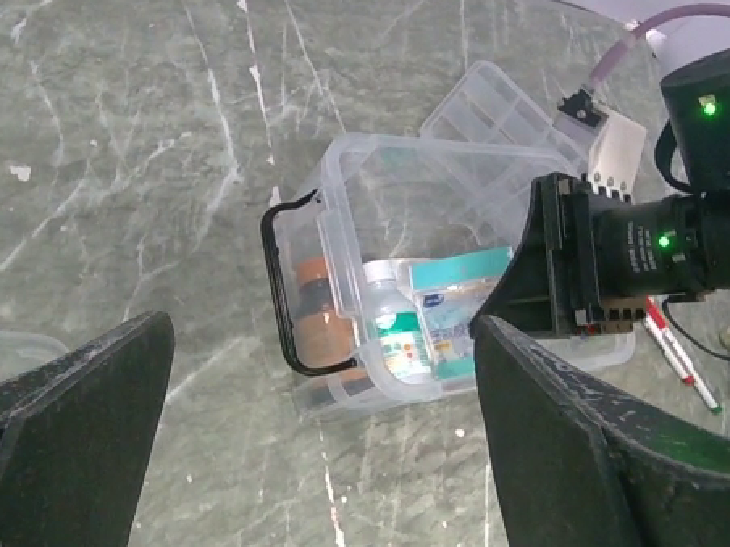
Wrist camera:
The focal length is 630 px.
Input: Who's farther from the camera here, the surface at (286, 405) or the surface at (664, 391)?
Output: the surface at (664, 391)
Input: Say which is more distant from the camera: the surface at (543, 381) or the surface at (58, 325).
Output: the surface at (58, 325)
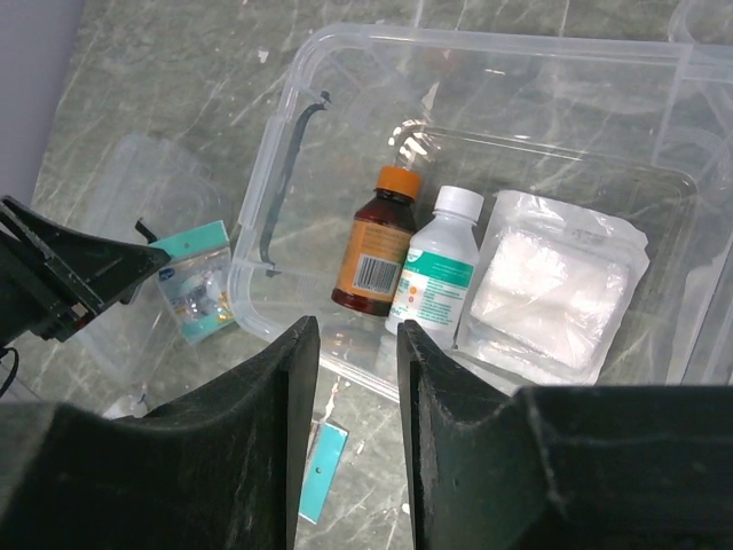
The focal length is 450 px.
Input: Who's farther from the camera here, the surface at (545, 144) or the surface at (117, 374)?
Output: the surface at (117, 374)
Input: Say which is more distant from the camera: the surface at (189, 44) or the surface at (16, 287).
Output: the surface at (189, 44)
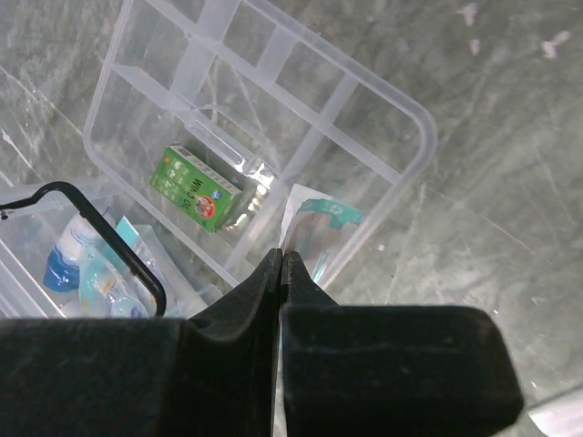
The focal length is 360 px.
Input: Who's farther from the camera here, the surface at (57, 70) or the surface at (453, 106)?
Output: the surface at (57, 70)
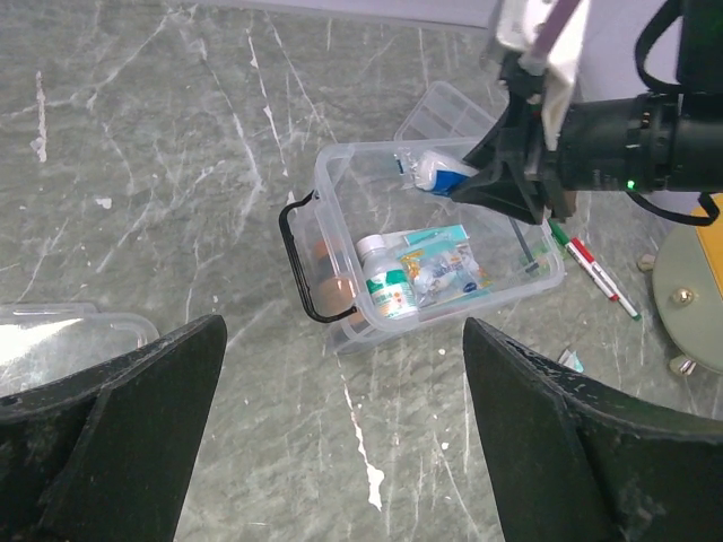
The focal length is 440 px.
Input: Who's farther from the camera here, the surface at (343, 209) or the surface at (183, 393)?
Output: the surface at (343, 209)
